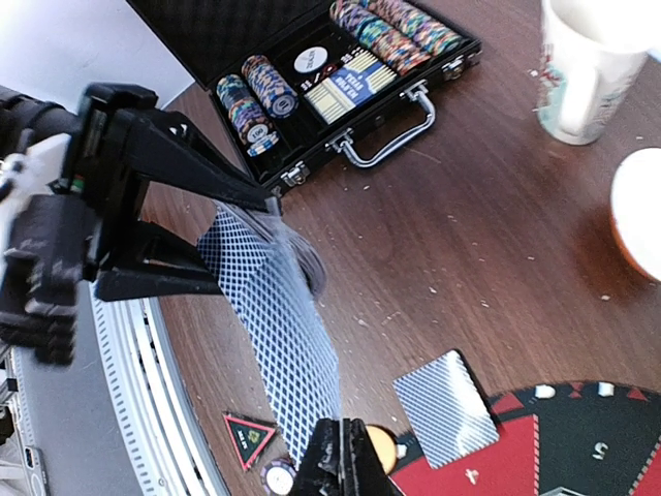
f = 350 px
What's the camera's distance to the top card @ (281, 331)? From where the picture was taken, the top card @ (281, 331) is about 11.8 centimetres away.
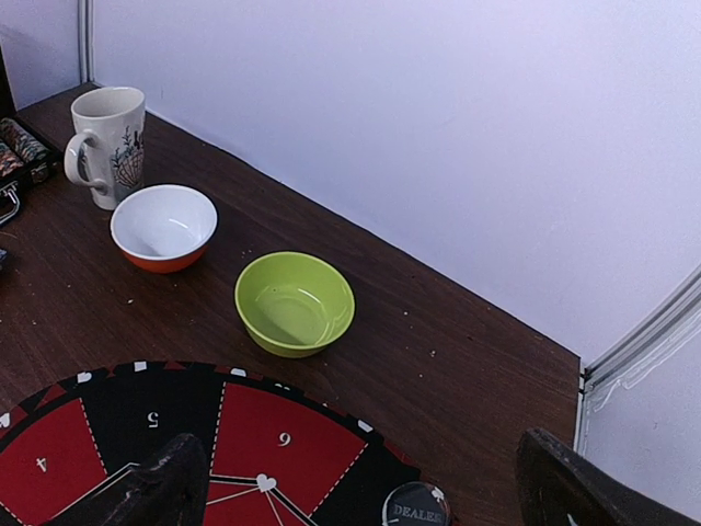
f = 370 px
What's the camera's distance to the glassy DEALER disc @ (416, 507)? From where the picture was taken, the glassy DEALER disc @ (416, 507) is about 26.9 centimetres away.
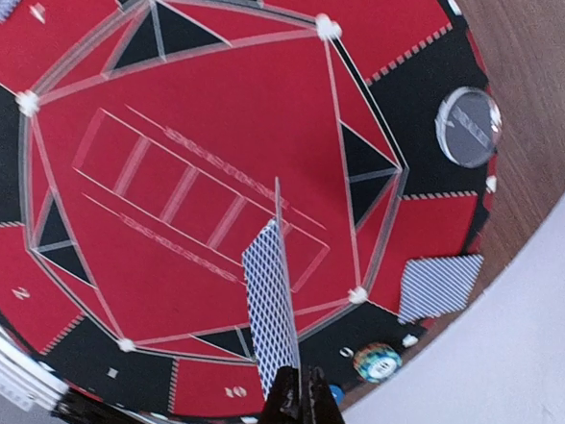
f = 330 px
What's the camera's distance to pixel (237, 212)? From where the picture was taken, pixel (237, 212) is about 21.8 centimetres away.
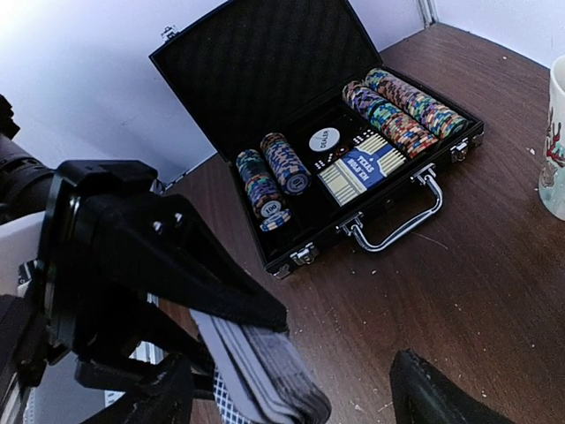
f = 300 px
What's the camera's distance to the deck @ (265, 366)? From where the picture was taken, the deck @ (265, 366) is about 8.9 centimetres away.
